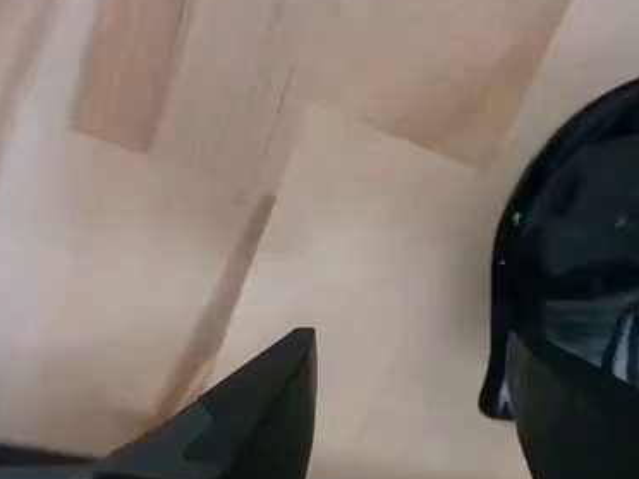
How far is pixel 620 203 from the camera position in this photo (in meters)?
0.122

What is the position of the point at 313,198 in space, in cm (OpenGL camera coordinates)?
(-0.1, 1.0, -13.1)

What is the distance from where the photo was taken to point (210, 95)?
120 millimetres

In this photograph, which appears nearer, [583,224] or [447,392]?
[583,224]

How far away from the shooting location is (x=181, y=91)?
0.119 m

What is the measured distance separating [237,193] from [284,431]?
0.212 ft

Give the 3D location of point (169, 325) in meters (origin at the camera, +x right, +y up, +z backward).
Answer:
(-0.037, -0.021, -0.140)

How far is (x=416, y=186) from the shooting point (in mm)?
132

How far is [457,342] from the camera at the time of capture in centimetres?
15.3

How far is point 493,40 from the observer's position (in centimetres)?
12.1

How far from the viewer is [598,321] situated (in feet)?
0.416

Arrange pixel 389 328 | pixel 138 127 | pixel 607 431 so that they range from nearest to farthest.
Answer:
pixel 607 431 < pixel 138 127 < pixel 389 328

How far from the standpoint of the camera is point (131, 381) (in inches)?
5.72

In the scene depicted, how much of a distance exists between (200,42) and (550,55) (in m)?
0.076

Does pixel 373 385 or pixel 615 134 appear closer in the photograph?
pixel 615 134

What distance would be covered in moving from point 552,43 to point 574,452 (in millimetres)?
90

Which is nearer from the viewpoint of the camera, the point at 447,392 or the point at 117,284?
the point at 117,284

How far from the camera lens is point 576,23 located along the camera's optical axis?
0.397 ft

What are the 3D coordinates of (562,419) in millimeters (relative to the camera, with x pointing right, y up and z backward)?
(36, -27, -79)

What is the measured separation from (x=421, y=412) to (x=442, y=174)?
0.074 metres

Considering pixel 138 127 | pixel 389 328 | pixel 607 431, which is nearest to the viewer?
pixel 607 431

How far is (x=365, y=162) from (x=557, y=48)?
5.1cm

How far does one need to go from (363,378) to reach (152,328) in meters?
0.057
